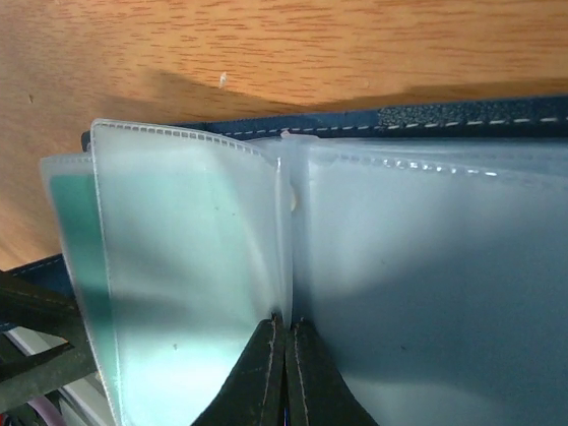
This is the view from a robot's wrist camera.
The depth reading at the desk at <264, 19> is 78 mm.
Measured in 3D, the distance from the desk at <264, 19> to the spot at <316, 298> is 57 mm.
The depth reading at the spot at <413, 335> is 73 mm.
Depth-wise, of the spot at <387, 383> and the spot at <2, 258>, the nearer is the spot at <387, 383>.
